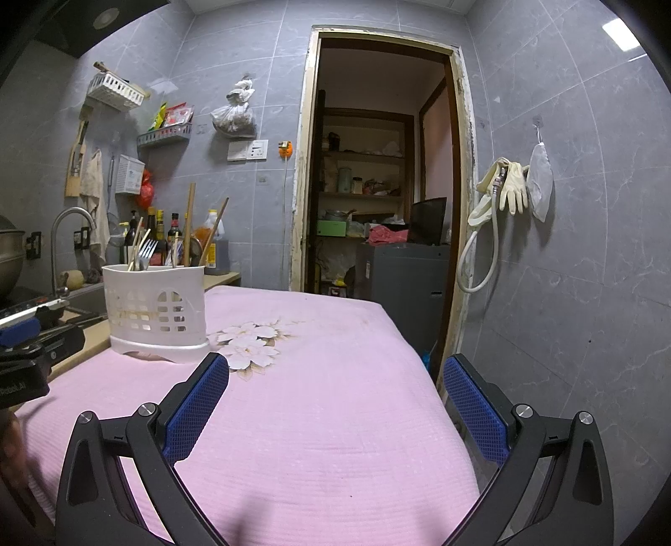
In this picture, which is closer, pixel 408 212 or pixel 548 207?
pixel 548 207

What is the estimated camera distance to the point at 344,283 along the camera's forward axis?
2.145m

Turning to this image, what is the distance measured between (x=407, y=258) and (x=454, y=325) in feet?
1.511

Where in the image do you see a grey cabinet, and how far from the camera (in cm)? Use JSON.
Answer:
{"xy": [403, 269], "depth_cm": 136.4}

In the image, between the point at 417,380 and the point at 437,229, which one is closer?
the point at 417,380

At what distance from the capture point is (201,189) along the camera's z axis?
3.086 feet

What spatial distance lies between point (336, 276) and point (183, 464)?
85.99 inches

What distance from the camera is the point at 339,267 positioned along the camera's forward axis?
7.547 feet

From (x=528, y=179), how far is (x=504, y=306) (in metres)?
0.492

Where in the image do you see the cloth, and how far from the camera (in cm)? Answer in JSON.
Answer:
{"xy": [336, 398], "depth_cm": 26.3}

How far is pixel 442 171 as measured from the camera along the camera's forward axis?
1.549m

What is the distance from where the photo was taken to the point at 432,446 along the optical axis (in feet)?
0.608

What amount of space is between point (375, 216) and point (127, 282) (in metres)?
2.120

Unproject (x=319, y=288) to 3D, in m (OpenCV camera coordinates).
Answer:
(-0.111, 0.065, 2.191)

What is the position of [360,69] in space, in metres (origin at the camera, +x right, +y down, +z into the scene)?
(0.232, -1.750, 1.600)

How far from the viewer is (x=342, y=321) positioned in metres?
0.518

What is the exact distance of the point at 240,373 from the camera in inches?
11.68

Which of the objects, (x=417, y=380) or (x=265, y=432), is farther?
(x=417, y=380)

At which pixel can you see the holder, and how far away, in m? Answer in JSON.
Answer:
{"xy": [155, 306], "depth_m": 0.282}

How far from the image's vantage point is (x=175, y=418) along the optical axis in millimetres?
62
